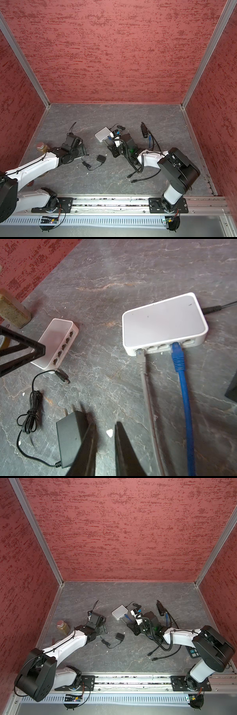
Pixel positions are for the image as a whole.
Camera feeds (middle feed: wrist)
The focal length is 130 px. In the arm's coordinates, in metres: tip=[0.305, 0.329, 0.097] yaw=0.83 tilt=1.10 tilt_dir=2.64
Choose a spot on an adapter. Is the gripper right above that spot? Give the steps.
Adapter: pixel (72, 440)
Where the gripper would land: (131, 436)
Gap right in the picture ≈ -0.067 m
Gap up in the picture ≈ -0.002 m
Picture right, in the arm's axes = (cos(yaw), sin(yaw)) = (cos(0.83), sin(0.83)) = (0.675, 0.738)
Picture up, in the arm's axes = (-sin(yaw), cos(yaw)) = (-0.738, 0.675)
Move = gap right × picture right + gap up × picture up = -0.067 × (0.675, 0.738) + (-0.002) × (-0.738, 0.675) = (-0.044, -0.051) m
Target = tip + move = (0.305, 0.329) + (-0.044, -0.051) = (0.261, 0.278) m
Distance to move = √((-0.044)² + (-0.051)²) = 0.067 m
Lined up (within 0.02 m)? 0.067 ≥ 0.02, so no
